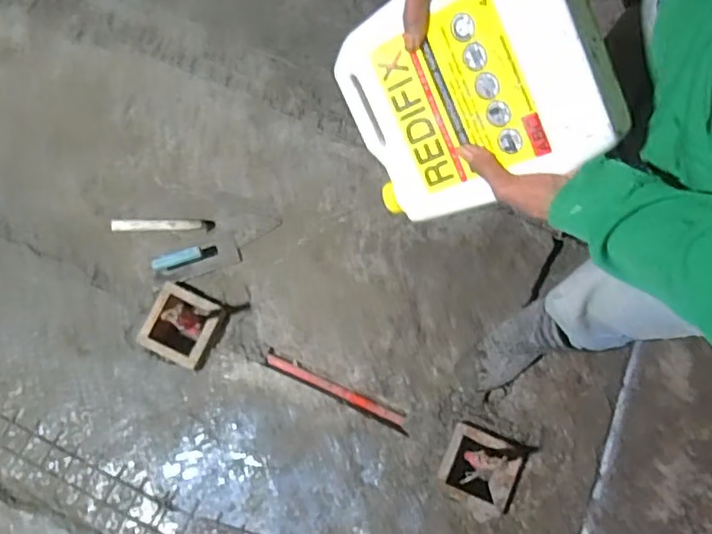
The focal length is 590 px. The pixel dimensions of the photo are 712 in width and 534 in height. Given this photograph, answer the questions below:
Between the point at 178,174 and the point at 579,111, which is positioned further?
the point at 178,174

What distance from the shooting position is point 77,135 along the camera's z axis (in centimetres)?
151.4

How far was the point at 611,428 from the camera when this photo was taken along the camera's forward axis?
4.422ft

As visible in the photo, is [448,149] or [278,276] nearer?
[448,149]

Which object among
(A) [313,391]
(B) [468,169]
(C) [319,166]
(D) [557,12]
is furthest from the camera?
(C) [319,166]

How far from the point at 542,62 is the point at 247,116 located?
1.153 meters

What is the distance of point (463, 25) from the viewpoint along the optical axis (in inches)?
21.13

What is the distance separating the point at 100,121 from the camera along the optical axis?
1.528 metres

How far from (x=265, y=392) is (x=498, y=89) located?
994mm

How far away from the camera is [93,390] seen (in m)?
1.369

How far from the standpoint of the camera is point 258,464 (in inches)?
51.56

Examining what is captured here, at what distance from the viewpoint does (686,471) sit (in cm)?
130.7

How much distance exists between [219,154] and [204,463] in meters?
0.767

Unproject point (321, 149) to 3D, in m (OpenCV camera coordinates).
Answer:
(-0.088, -0.301, 1.506)

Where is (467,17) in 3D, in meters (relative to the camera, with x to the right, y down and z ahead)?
(0.101, -0.225, 0.532)

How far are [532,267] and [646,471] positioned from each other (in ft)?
1.724

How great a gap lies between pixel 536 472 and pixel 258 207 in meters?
0.905

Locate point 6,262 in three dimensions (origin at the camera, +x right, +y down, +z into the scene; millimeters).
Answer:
(-858, -11, 1448)

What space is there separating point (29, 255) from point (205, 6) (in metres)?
0.790

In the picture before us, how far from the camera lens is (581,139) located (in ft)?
1.708

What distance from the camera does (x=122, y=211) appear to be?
1.465m

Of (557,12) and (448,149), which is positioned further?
(448,149)

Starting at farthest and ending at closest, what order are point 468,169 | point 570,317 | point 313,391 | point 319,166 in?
point 319,166 → point 313,391 → point 570,317 → point 468,169
